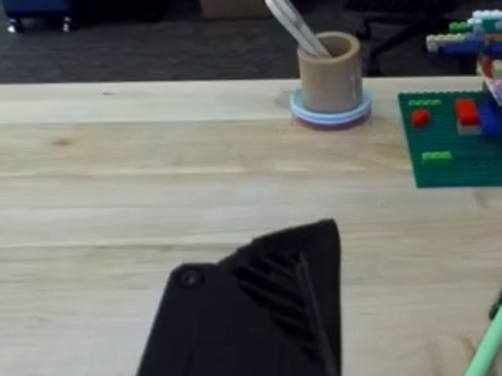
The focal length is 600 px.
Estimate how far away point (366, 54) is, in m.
2.821
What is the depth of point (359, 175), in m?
0.510
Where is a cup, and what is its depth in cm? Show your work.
Location: (329, 75)
Opposite edges: (329, 32), (329, 112)
Size in the image = 112 - 32 = 80 px
Actual size: about 7.8 cm
Distance from the camera = focal length * actual size / size in the image = 600 * 7.8 / 80 = 58.5 cm
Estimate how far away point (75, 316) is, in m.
0.389
